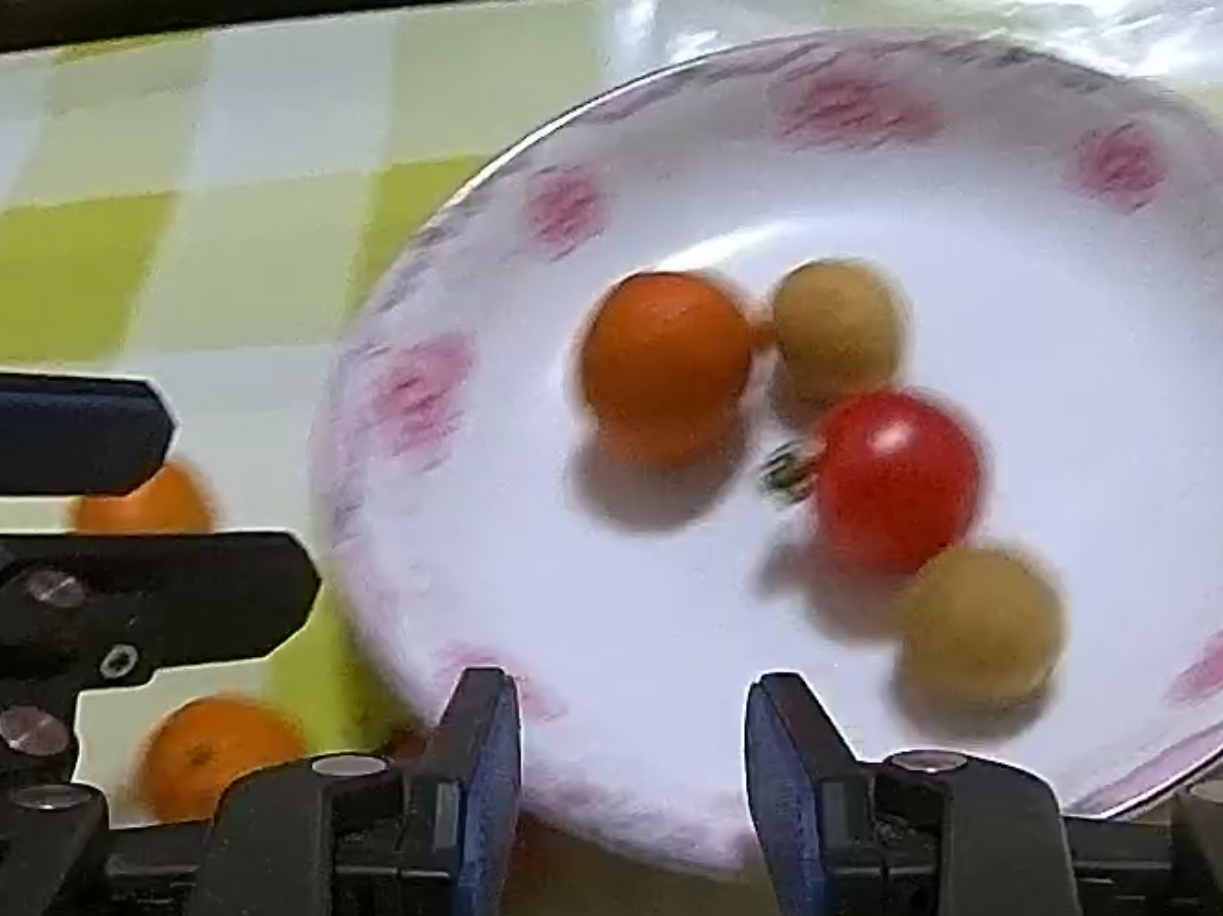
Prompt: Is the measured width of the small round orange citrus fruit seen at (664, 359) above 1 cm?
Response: Yes.

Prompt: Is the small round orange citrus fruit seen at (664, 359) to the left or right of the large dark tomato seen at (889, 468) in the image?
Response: left

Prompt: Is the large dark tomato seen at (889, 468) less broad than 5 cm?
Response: Yes.

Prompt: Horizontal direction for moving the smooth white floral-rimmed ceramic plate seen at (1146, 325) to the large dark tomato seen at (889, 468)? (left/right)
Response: left

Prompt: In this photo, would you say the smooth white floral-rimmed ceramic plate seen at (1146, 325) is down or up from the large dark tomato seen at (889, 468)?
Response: up

